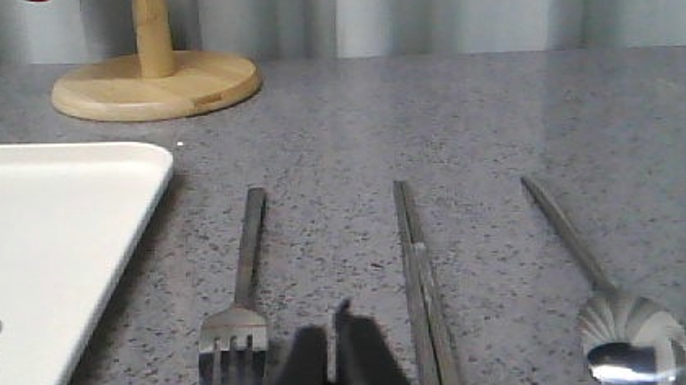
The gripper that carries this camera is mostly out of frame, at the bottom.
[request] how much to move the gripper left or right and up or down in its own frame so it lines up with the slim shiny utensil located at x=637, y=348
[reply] It's 102 mm right and 83 mm down in the gripper's frame.
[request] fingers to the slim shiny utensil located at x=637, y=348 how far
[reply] My estimate: 189 mm.
